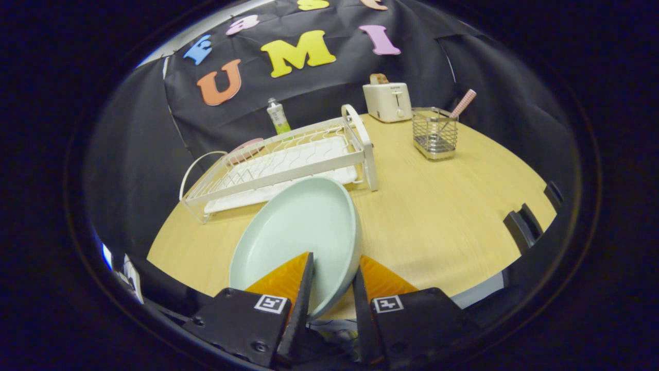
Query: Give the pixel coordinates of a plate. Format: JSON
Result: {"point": [300, 232]}
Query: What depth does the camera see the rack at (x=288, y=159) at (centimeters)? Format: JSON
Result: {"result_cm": 42.0}
